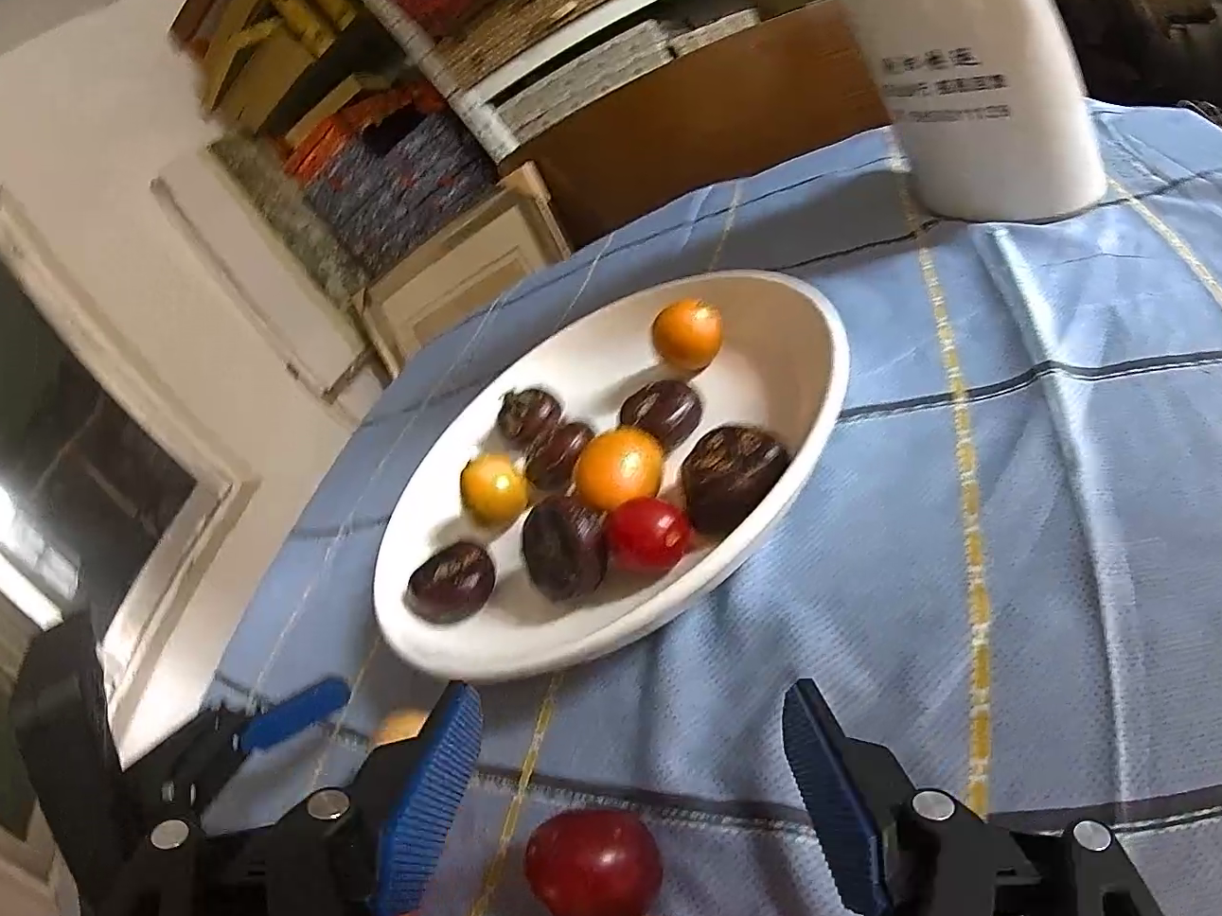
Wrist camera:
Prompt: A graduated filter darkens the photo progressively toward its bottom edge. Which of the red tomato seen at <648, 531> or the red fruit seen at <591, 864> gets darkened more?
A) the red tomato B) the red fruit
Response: B) the red fruit

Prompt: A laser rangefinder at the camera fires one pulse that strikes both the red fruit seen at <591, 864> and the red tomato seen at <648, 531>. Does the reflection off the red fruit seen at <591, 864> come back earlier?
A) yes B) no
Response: A) yes

